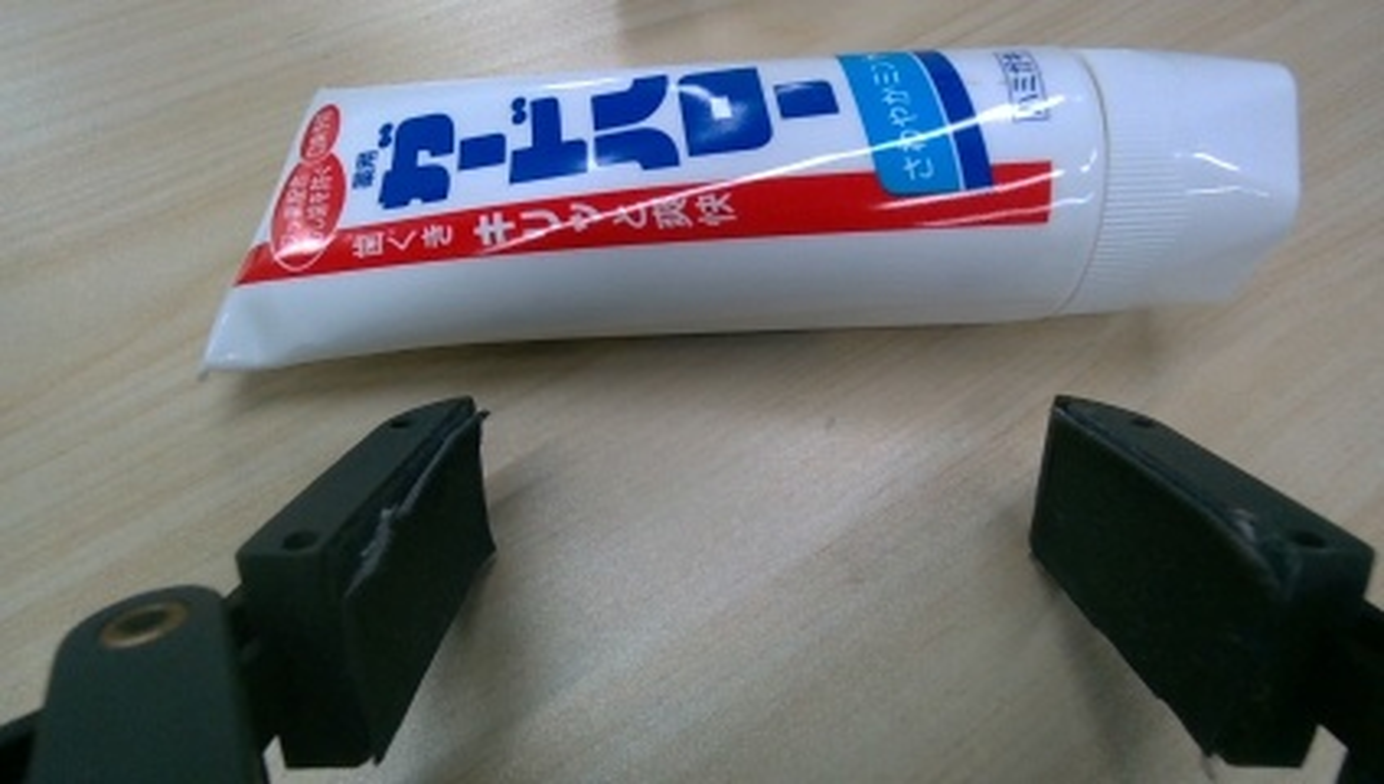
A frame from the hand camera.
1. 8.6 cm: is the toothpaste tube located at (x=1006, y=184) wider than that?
No.
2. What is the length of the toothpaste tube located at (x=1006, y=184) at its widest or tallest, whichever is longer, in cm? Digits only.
15.2
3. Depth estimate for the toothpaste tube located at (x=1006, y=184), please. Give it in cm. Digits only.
9.5
